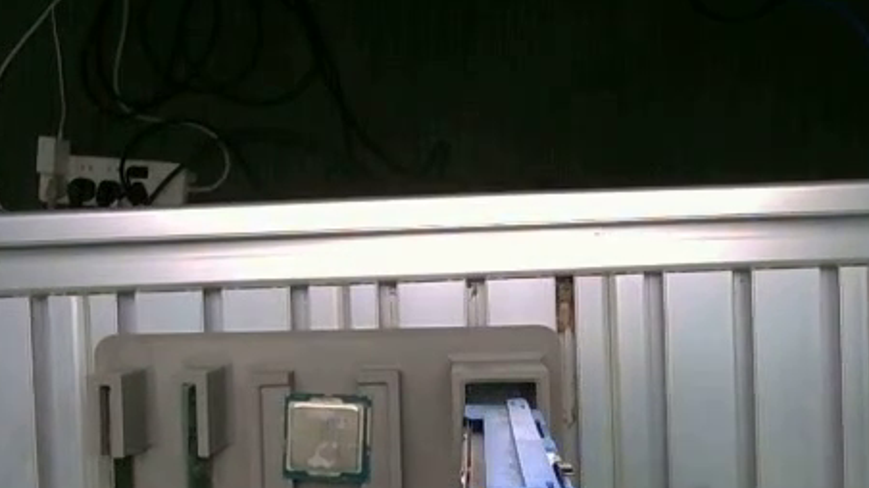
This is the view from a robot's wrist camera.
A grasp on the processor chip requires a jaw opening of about 3 cm.
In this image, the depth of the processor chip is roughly 32 cm.
